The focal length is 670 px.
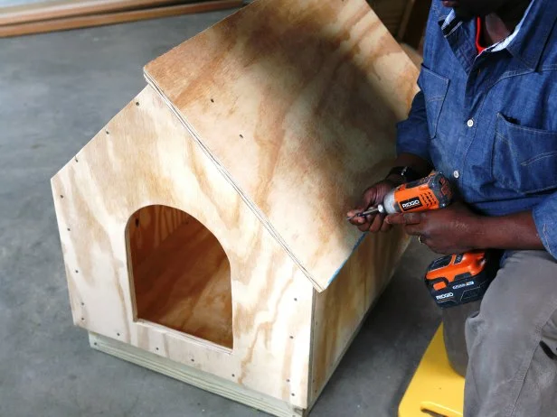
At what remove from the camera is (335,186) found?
204cm

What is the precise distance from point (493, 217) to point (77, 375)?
1581 millimetres

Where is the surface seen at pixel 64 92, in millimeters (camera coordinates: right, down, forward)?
(-1486, -808, 4676)

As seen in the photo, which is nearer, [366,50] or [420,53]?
[366,50]

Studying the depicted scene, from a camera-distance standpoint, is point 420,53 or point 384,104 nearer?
point 384,104

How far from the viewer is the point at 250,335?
2.11 m

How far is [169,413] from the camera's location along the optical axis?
2309 mm

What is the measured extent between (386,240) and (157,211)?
0.95m

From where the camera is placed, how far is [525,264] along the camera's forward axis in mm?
1782

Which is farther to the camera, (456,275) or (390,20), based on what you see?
(390,20)

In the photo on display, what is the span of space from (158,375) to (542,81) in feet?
5.39

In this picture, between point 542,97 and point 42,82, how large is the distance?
3985mm

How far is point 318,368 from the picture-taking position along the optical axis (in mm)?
2203

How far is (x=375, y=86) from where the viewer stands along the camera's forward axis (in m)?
2.43

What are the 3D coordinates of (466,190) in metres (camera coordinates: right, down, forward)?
(0.54, -0.05, 1.95)

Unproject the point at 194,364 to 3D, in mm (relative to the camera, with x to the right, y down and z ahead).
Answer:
(-285, 531, 2291)

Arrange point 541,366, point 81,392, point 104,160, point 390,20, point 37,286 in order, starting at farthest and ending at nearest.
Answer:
point 390,20 > point 37,286 > point 81,392 > point 104,160 > point 541,366

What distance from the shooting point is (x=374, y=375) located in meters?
2.50

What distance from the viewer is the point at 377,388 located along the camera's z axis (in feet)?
8.00

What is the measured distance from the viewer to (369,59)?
8.03 feet

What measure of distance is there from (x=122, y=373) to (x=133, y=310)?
1.05 feet

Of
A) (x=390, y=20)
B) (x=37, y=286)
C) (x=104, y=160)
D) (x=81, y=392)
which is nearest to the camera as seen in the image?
(x=104, y=160)

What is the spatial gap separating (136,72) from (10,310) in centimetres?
268
